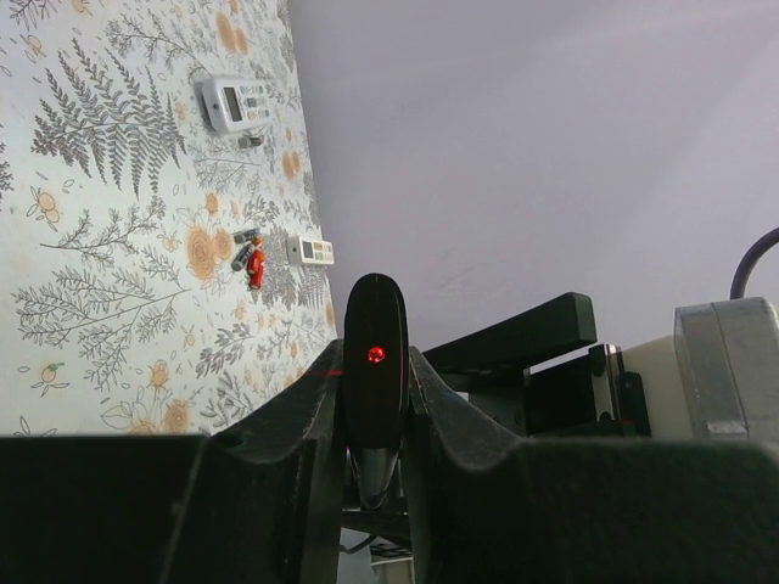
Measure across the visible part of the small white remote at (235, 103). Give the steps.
Real span ~ 5.0 cm
Edges: (231, 77), (241, 130)
Apparent span = sqrt((241 - 231)**2 + (130 - 77)**2) = 54 px
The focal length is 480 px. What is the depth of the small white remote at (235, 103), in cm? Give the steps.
Depth = focal length * real span / apparent span = 480 * 5.0 / 54 = 44.4 cm
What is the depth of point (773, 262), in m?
0.703
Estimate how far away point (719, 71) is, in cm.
68.6
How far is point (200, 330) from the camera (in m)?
0.390
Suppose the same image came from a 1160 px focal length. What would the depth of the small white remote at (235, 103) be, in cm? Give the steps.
Depth = focal length * real span / apparent span = 1160 * 5.0 / 54 = 107.4 cm
